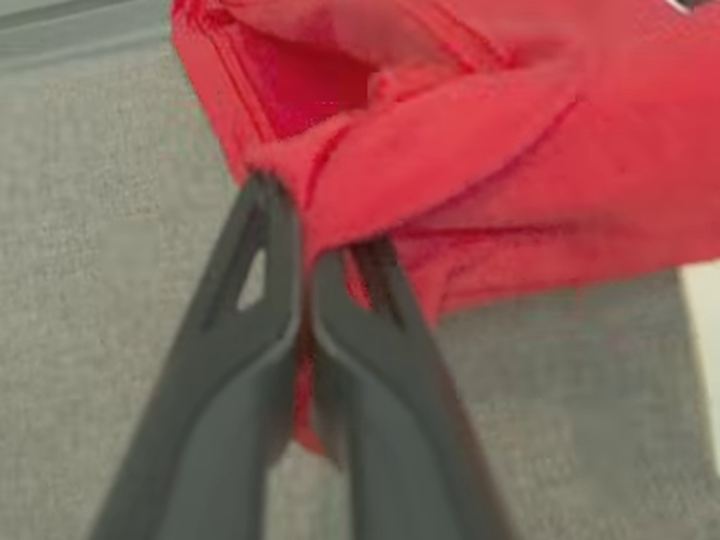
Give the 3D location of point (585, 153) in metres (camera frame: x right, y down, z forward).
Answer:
(0.027, -0.014, 0.112)

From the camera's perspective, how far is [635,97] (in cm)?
11.1

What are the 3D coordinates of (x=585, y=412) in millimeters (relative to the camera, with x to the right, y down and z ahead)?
(53, 33, 227)

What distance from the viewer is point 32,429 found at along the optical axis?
8.55 inches

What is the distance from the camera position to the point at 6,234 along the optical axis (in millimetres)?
240

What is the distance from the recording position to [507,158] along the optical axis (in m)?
0.11

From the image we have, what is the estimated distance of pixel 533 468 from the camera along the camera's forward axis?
0.22 m

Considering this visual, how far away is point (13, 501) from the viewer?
0.691ft

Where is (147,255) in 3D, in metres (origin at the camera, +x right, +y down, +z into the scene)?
(-0.057, -0.004, 0.238)

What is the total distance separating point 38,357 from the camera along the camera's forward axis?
0.737ft

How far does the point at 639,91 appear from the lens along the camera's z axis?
11.2cm

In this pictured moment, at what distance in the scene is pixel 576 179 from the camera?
11.2 cm
